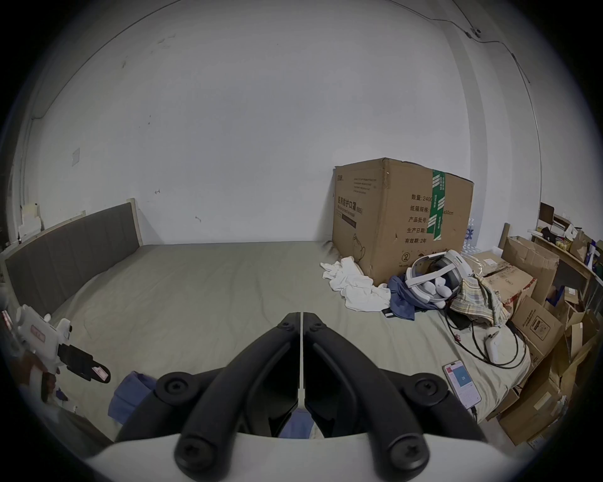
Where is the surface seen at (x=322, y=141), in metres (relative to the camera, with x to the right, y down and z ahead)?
(0.135, -0.632, 1.017)

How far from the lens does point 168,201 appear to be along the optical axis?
3.367 feet

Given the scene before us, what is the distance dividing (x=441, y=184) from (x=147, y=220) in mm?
1814

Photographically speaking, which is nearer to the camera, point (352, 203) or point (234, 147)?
point (352, 203)

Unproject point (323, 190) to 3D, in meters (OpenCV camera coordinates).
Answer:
(0.141, -0.336, 1.125)

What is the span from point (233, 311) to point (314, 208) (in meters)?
0.836

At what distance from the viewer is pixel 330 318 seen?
514mm

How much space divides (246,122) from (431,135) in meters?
1.423

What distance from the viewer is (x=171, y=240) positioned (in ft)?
3.666

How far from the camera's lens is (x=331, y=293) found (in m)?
0.639

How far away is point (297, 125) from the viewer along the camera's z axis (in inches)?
38.04

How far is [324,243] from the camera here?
1.158 meters

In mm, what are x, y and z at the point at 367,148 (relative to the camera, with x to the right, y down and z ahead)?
(451, -629, 1054)

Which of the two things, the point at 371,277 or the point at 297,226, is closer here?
the point at 371,277

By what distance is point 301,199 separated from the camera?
1.132 meters

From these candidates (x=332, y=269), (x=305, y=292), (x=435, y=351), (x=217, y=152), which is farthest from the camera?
(x=217, y=152)

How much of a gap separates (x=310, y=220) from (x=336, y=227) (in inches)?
7.43

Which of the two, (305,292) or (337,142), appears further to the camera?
(337,142)

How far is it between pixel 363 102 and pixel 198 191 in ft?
4.194

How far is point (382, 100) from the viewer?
0.926 meters

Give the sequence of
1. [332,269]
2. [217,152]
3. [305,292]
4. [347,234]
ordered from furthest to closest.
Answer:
[217,152]
[347,234]
[332,269]
[305,292]

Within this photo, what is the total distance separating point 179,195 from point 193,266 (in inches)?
22.60

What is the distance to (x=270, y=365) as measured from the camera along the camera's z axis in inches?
2.43
